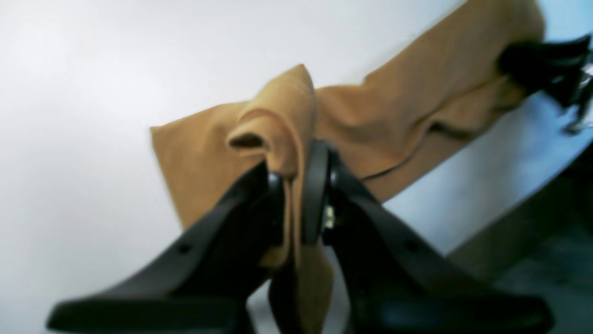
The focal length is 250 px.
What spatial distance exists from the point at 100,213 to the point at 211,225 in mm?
168

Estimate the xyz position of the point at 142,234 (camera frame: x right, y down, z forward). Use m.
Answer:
(-0.124, 0.050, 0.195)

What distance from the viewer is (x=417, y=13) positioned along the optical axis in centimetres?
23.4

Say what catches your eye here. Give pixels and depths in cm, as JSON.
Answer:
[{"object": "T-shirt", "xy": [394, 112], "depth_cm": 21.6}]

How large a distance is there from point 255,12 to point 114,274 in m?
0.231

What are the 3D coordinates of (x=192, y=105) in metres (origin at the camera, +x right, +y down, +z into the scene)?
(-0.085, -0.050, 0.194)

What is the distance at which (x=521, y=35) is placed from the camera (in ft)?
0.827

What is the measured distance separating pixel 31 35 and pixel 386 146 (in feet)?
0.901

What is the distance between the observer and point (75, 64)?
0.566 feet

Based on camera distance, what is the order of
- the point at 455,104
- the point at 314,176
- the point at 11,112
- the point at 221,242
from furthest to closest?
the point at 455,104, the point at 11,112, the point at 314,176, the point at 221,242

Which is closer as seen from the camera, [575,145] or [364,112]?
[364,112]

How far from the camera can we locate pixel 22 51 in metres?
0.164

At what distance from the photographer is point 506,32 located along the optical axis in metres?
0.247

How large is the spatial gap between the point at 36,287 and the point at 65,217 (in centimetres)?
5.4

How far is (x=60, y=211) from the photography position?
17.9 centimetres

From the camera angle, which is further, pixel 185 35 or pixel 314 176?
pixel 185 35

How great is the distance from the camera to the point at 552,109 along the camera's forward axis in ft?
1.012

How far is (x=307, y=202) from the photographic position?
9.7cm
